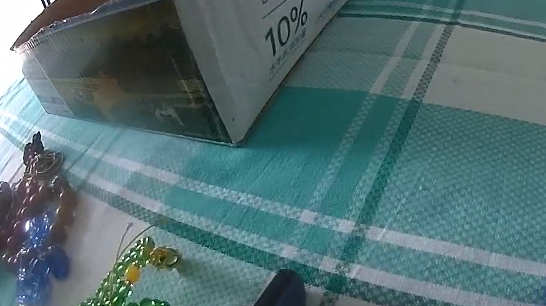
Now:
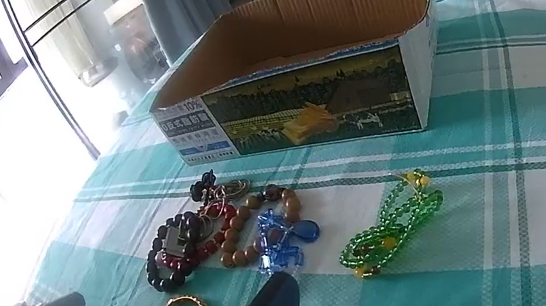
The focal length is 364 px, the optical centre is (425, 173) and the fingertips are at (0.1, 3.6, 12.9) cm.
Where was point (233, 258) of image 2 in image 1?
[9, 262]
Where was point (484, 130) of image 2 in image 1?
[321, 176]
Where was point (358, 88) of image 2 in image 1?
[148, 61]
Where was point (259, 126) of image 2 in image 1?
[75, 89]
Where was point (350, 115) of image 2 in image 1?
[145, 100]
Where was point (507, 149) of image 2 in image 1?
[337, 233]
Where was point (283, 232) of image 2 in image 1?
[35, 255]
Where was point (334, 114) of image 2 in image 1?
[128, 94]
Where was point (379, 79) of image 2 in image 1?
[163, 52]
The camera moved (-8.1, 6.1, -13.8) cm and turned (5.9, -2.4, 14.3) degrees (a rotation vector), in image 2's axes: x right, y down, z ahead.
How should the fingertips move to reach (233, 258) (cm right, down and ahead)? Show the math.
In image 1: (9, 262)
Lens distortion: too large to triangulate
Depth by eye ≈ 23.4 cm
Right of the camera ≈ -14.1 cm
Down from the camera ≈ 6.2 cm
Offset = (right, down, depth) - fingertips = (-14.1, 6.2, 23.4) - (0.1, 3.6, 12.9) = (-14.2, 2.6, 10.5) cm
Between the fingers? no
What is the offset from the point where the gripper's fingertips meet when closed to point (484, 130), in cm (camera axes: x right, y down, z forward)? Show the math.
In image 1: (321, 176)
Lens distortion: small
Corrected for the turn = (321, 176) rotated by (-5.9, 2.4, -14.3) degrees = (345, 237)
Parallax in x = 345 - 484 = -139 px
Pixels from centre = 345 - 425 = -80 px
Depth = (focal length * move right - pixels from centre * move ahead) / parallax = (364 * (-8.1) - (-80) * (-13.8)) / (-139) = (-2948.4 - 1104) / (-139) = -4052.4 / (-139) = 29.2 cm
Right of the camera = (x - centre x) * depth / focal length = (484 - 425) * 29.2 / 364 = 4.7 cm
Down from the camera = (y - centre y) * depth / focal length = (130 - 173) * 29.2 / 364 = -3.4 cm
Offset = (right, down, depth) - fingertips = (4.7, -3.4, 29.2) - (0.1, 3.6, 12.9) = (4.6, -7.0, 16.3) cm
Between the fingers? no
